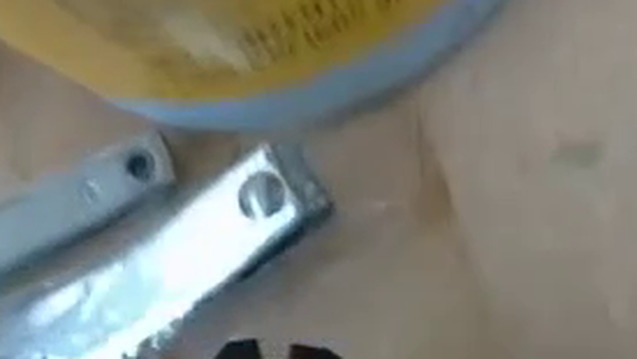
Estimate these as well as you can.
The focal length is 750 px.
distance camera to the spot at pixel (x=110, y=292) (cm) ... 13.3
the spot at pixel (x=390, y=123) depth value (cm) ... 12.8
measured depth of the spot at pixel (x=272, y=70) (cm) ... 10.5
